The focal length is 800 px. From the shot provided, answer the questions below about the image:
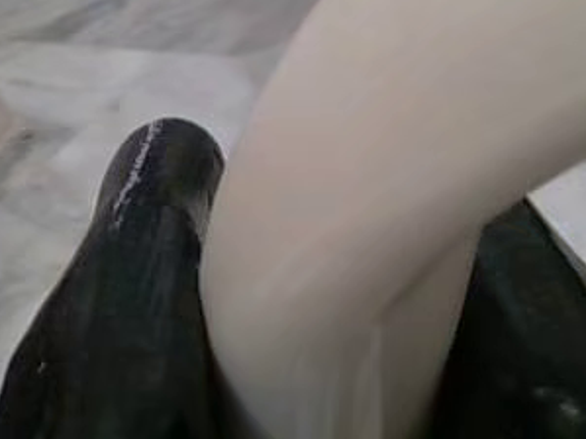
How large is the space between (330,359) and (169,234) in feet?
0.063

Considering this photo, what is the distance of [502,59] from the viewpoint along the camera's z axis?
70mm

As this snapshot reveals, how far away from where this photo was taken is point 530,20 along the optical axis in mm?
69

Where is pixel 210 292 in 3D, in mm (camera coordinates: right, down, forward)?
(-7, 6, 63)

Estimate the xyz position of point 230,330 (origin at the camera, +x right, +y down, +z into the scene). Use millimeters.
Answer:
(-5, 8, 61)

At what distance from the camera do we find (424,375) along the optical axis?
68 millimetres

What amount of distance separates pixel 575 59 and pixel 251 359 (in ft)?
0.120

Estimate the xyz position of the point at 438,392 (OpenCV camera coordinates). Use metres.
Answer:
(0.013, 0.015, 0.073)

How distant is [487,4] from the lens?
0.070 meters

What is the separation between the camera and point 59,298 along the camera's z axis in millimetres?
69

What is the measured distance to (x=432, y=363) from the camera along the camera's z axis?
69mm

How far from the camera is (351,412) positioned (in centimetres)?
6.5

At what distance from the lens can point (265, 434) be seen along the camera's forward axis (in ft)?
0.213

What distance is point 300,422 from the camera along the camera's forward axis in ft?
0.210
